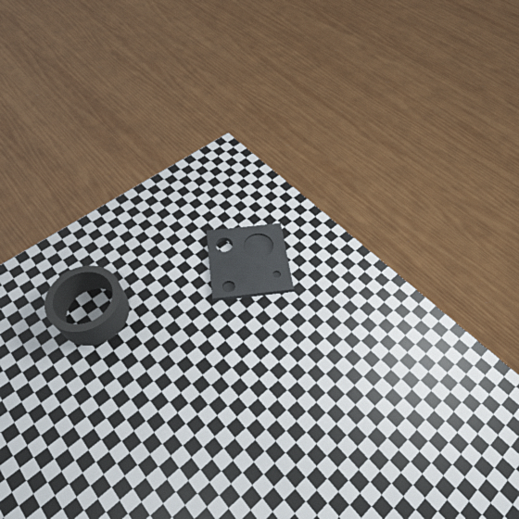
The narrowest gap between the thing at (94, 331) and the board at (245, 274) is 116 millimeters.
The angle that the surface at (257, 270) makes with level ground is 0°.
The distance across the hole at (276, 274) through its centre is 12 millimeters.
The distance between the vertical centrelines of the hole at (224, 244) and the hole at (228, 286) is 73 millimeters.
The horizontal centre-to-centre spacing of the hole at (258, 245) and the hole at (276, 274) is 57 millimeters.
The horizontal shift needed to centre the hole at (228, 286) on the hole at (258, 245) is 82 millimeters.
